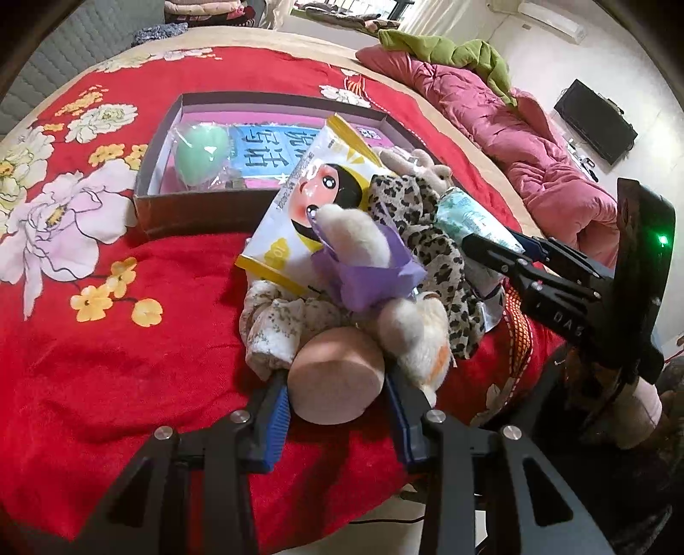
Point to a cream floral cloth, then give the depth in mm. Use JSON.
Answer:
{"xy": [274, 328], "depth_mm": 106}

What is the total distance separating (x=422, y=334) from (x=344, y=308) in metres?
0.036

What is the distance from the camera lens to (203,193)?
0.412 feet

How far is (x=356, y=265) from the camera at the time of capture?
9.4cm

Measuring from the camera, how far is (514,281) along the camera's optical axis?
14.0 cm

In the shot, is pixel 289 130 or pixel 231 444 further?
pixel 289 130

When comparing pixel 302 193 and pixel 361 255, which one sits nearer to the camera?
pixel 361 255

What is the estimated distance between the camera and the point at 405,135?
1.022 feet

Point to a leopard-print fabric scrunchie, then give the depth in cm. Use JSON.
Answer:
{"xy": [428, 239], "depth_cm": 13.6}

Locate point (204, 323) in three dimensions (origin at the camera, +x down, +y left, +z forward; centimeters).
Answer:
(1.3, 7.0, 12.4)

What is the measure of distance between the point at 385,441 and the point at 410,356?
0.215 feet

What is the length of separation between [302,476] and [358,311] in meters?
0.088

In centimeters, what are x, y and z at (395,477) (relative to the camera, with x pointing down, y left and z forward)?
(10.8, -3.4, 12.9)

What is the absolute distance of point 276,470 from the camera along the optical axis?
0.343ft

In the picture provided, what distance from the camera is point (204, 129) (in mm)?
138

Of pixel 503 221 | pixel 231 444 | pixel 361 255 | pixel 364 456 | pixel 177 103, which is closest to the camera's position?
pixel 231 444

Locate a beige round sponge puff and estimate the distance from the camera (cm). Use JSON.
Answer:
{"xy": [336, 375], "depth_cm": 9.4}

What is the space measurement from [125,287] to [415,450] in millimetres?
157

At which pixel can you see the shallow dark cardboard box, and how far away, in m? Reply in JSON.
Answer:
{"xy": [180, 217], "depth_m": 0.132}

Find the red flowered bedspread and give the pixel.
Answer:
(107, 341)

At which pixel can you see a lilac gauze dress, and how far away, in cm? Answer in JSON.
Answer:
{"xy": [367, 286], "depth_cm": 9.6}

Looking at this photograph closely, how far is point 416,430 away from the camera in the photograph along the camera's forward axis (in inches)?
2.82

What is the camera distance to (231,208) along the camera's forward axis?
14.2 cm
